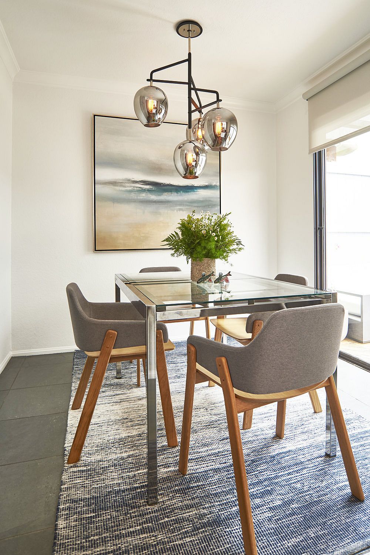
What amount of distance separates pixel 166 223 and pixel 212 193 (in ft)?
2.09

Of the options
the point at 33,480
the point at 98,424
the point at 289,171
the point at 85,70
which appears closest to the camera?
the point at 33,480

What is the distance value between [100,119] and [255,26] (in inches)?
63.9

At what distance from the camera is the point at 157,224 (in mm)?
3562

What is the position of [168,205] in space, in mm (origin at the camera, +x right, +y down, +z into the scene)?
(-174, -760, 3602)

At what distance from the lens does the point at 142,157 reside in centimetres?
350

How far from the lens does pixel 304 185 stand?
3.54m

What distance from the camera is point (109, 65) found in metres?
3.02

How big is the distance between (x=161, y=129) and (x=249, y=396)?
3.06 meters

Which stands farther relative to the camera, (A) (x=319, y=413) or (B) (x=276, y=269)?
(B) (x=276, y=269)

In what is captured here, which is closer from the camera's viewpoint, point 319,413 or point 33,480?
point 33,480

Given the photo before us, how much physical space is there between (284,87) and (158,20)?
166 cm

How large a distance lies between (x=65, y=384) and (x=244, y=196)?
8.95ft

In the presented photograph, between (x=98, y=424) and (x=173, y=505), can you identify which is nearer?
(x=173, y=505)

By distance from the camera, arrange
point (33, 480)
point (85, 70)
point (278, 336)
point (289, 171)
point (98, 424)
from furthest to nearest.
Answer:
point (289, 171) > point (85, 70) > point (98, 424) > point (33, 480) > point (278, 336)

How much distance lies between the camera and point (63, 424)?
198cm

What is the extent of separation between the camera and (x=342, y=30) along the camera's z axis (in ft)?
8.28

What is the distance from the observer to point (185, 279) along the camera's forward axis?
226 cm

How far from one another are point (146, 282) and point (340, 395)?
1.55 metres

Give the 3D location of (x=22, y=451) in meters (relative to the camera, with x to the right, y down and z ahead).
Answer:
(-0.82, 0.87, 1.71)

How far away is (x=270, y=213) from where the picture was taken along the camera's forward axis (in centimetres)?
407

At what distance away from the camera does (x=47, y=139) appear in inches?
128

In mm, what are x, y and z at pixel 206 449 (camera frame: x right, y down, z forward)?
(108, 863, 1709)
